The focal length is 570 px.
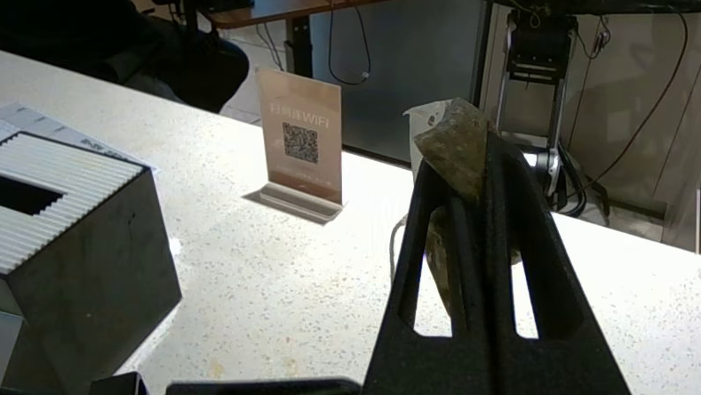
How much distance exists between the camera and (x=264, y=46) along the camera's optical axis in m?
1.80

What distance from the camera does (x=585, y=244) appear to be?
23.59 inches

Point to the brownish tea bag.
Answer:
(453, 141)

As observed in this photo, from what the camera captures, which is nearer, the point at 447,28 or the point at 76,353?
the point at 76,353

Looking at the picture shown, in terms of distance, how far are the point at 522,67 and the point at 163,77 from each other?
0.87 meters

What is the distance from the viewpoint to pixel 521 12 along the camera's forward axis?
4.432 ft

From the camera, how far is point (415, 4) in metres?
1.72

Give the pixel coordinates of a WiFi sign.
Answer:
(299, 140)

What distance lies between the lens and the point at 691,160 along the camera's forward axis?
152.1 centimetres

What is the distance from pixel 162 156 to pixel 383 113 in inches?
51.66

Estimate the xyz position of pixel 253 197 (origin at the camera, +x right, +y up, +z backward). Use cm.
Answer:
(-10.7, 0.0, -68.1)

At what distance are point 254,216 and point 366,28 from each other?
4.269 ft

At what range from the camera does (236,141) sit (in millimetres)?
788

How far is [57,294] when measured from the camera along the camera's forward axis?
42.7 cm

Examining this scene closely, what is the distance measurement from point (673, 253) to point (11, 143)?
0.64 m

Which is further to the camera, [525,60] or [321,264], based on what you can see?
[525,60]

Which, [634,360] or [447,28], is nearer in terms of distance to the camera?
[634,360]

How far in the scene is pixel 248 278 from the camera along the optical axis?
1.927 feet

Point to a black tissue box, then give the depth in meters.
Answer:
(25, 211), 0.441 meters

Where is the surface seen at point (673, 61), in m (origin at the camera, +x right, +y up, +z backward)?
(0.928, 0.389, -1.530)
